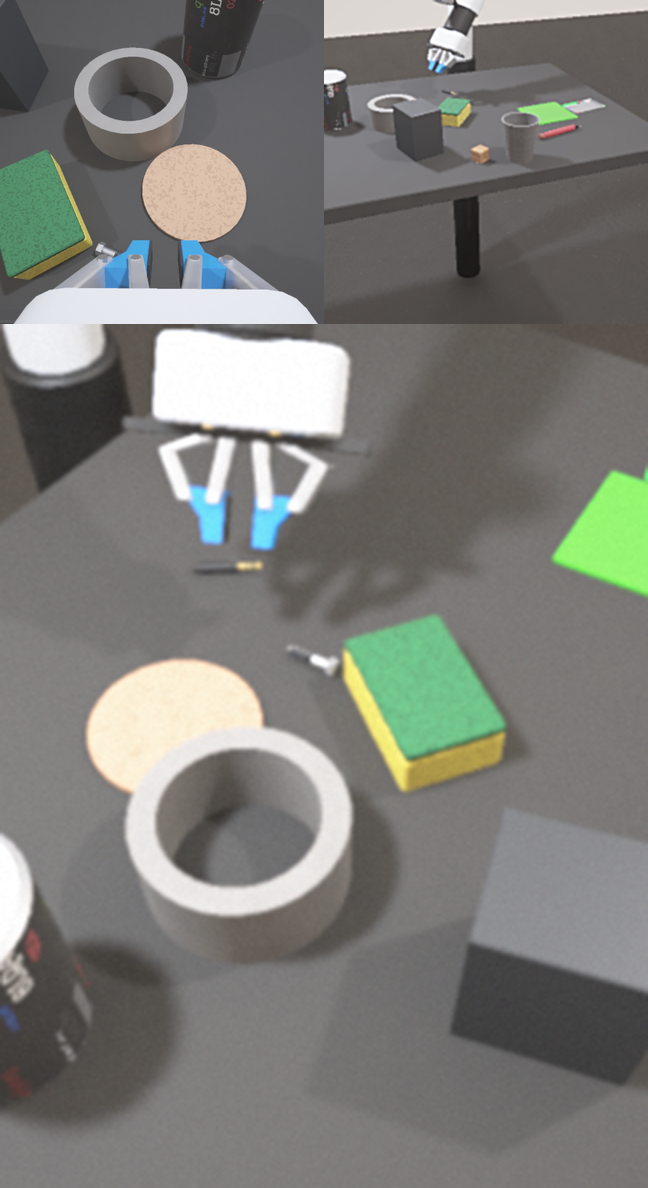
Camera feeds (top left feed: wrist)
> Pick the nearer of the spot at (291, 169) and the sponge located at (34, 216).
sponge located at (34, 216)
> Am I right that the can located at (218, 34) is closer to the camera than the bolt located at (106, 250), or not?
no
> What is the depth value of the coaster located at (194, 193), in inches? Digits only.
9.3
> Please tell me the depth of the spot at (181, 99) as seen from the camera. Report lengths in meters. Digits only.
0.229
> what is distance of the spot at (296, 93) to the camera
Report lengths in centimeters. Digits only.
29.7
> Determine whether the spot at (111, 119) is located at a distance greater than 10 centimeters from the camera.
yes
